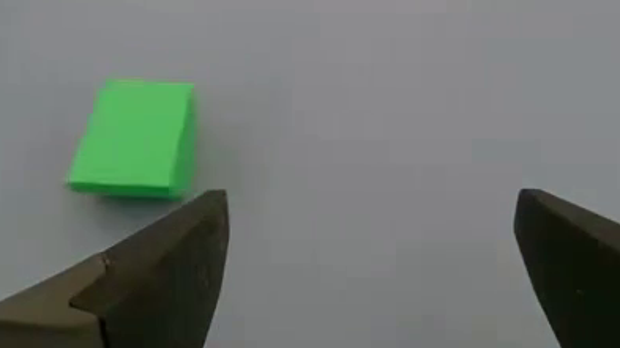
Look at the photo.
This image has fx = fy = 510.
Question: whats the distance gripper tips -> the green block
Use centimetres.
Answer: 7.8 cm.

